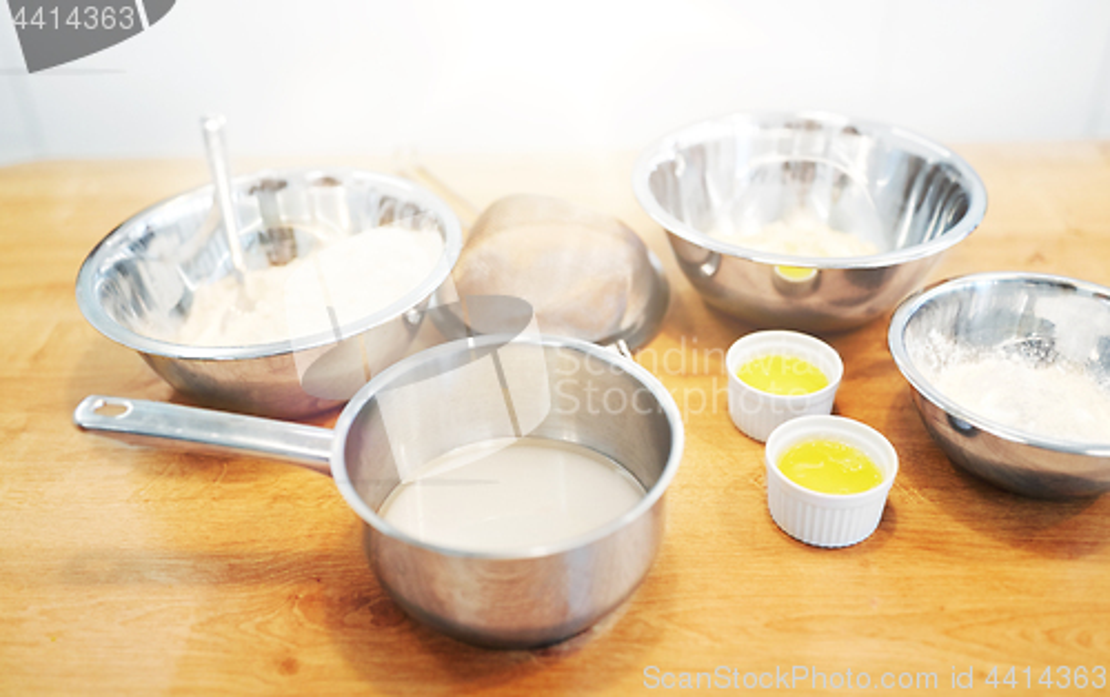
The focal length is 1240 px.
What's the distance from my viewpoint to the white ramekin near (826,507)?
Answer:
0.592 m
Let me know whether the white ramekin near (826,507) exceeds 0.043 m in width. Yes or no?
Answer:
yes
